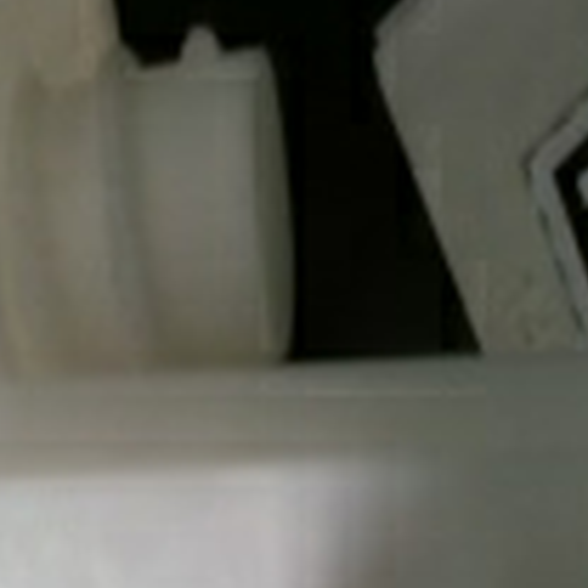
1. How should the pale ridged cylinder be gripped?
Gently, around its sides
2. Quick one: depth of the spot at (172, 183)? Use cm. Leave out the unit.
9
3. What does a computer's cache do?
It keeps frequently used data close at hand so it can be accessed faster.
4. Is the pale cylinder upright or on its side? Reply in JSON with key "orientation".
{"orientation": "on its side"}
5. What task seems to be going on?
It isn't clear from this blurry close-up, as no object is plainly being handled.
